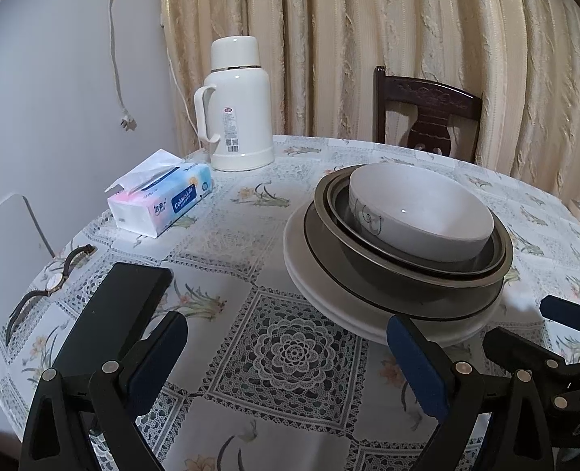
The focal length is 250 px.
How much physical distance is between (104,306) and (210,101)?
1.098ft

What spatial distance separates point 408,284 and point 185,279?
0.175 m

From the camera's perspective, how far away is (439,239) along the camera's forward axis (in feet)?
0.383

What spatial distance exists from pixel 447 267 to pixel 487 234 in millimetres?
41

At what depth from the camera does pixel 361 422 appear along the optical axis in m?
0.110

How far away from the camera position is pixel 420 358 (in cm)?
7.2

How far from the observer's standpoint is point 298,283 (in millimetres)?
163

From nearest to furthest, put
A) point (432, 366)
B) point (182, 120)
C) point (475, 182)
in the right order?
point (432, 366) → point (475, 182) → point (182, 120)

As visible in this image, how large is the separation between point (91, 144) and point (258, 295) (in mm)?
806

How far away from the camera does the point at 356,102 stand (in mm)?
729

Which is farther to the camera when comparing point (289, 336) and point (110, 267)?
point (110, 267)

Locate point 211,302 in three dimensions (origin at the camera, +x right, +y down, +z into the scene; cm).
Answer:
(-6.1, 5.2, 18.4)

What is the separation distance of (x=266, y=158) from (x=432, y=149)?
614mm

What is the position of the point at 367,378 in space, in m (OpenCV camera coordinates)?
(0.049, 0.089, 0.133)

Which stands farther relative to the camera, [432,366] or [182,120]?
[182,120]

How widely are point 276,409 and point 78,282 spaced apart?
9.25 inches

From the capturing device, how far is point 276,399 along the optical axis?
0.124m

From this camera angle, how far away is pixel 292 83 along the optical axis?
0.694m

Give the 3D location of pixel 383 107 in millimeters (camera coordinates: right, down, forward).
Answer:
(306, -420, 703)

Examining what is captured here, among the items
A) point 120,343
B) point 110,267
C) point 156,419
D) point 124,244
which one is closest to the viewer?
point 156,419

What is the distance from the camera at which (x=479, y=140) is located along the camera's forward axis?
0.576 m

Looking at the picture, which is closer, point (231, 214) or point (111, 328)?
point (111, 328)

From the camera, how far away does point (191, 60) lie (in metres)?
0.718
